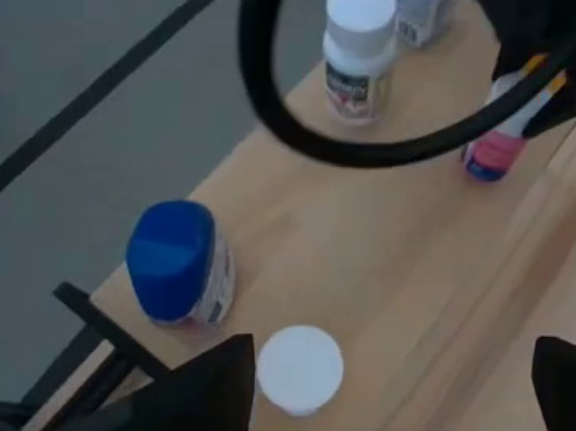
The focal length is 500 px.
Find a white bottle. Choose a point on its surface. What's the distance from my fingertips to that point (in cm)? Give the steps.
Where the fingertips would meet: at (404, 363), depth ≈ 11.0 cm
White bottle: at (360, 39), depth ≈ 31.0 cm
Ahead = object depth - fingertip depth = 31.0 - 11.0 = 20.0 cm
Right of the fingertips ≈ -0.9 cm
Down from the fingertips ≈ -16.7 cm
Straight-line distance = sqrt(ahead^2 + right^2 + down^2) = sqrt(20.0^2 + (-0.9)^2 + (-16.7)^2) = 26.1 cm
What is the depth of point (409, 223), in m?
0.362
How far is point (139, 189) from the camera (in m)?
1.447
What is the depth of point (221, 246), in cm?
29.2
